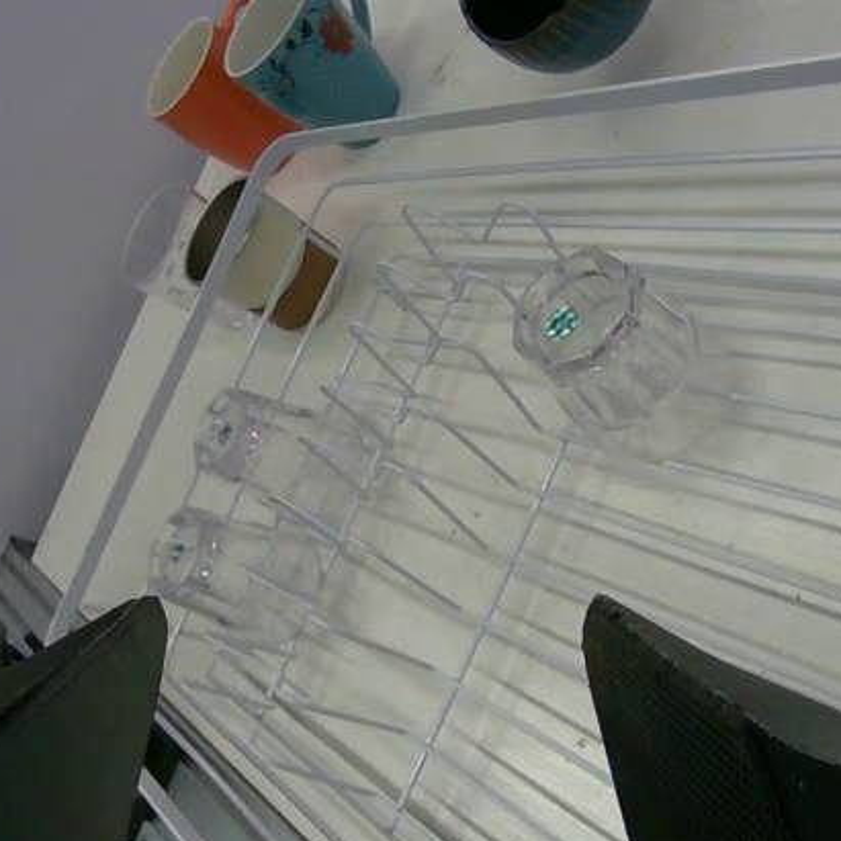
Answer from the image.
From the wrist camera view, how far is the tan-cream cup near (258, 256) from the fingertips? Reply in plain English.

roughly 39.0 cm

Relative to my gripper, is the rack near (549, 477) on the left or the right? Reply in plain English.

Confirmed: right.

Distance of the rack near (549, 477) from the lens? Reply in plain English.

I'd say 35.8 cm.

